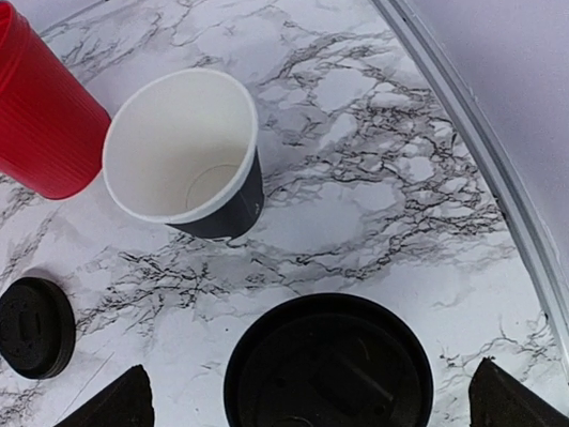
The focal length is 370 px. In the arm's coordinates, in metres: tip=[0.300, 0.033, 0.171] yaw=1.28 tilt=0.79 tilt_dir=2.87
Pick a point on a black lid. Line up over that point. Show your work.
Black lid: pixel (329, 382)
Where the gripper would land: (313, 375)
Error right in the picture ≈ 0.006 m
Error up in the picture ≈ -0.002 m
Picture right, in the arm's axes = (cos(yaw), sin(yaw)) = (cos(1.28), sin(1.28)) = (0.287, 0.958)
Picture up, in the arm's axes = (-sin(yaw), cos(yaw)) = (-0.958, 0.287)
Move = error right · picture right + error up · picture up = 0.006 · (0.287, 0.958) + (-0.002) · (-0.958, 0.287) = (0.004, 0.005) m
Goal = tip + move = (0.300, 0.033) + (0.004, 0.005) = (0.304, 0.038) m
Distance to move = √(0.004² + 0.005²) = 0.006 m
Already lined up (within 0.02 m)? 0.006 < 0.02, so yes
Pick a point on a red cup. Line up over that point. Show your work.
Red cup: pixel (40, 123)
Where the gripper would land: (313, 375)
Error right in the picture ≈ -0.196 m
Error up in the picture ≈ 0.148 m
Picture right, in the arm's axes = (cos(yaw), sin(yaw)) = (cos(1.28), sin(1.28)) = (0.287, 0.958)
Picture up, in the arm's axes = (-sin(yaw), cos(yaw)) = (-0.958, 0.287)
Move = error right · picture right + error up · picture up = -0.196 · (0.287, 0.958) + 0.148 · (-0.958, 0.287) = (-0.198, -0.145) m
Goal = tip + move = (0.300, 0.033) + (-0.198, -0.145) = (0.102, -0.112) m
Distance to move = √((-0.198)² + (-0.145)²) = 0.245 m
Already lined up (within 0.02 m)? 0.245 ≥ 0.02, so no
